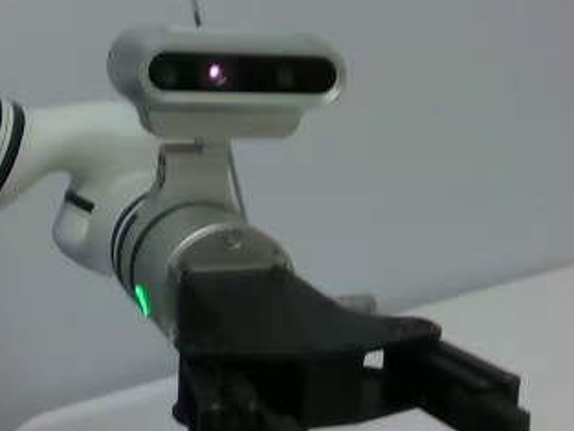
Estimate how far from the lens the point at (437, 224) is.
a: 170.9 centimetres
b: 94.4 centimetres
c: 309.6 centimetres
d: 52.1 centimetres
b
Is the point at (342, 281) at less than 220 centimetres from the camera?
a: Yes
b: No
a
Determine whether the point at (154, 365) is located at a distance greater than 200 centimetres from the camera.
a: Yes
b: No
b
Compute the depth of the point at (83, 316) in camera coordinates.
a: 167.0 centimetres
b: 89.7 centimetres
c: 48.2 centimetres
b
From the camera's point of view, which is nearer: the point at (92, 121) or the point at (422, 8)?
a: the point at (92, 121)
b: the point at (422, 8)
a
